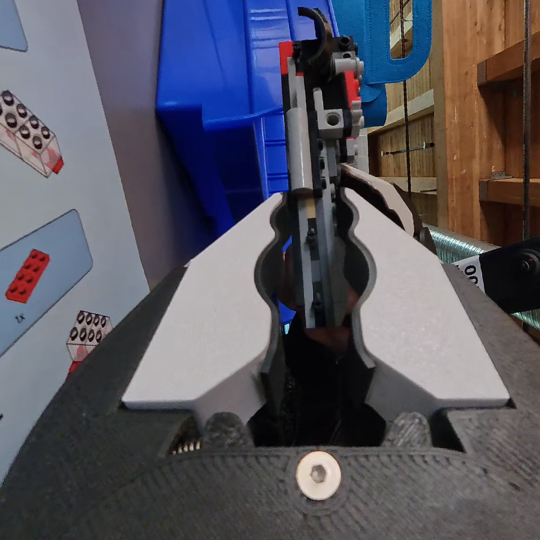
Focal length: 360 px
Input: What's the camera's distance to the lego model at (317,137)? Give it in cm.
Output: about 13.2 centimetres
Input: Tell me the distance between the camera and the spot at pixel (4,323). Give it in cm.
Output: about 8.2 centimetres
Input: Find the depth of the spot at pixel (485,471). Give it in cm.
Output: about 5.1 centimetres
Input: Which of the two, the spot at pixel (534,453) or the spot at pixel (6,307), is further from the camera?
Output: the spot at pixel (6,307)
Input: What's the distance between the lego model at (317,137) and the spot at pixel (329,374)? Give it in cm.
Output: about 17.2 centimetres
